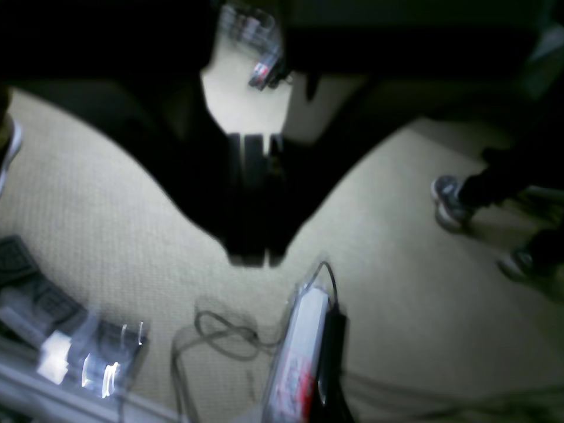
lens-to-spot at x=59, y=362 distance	0.445 m.
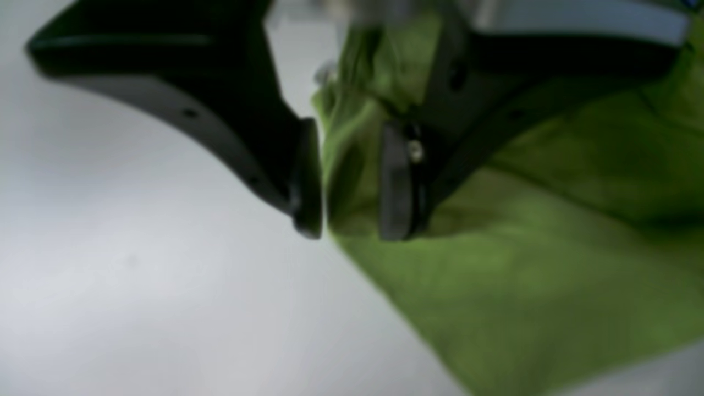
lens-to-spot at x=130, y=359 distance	0.141 m.
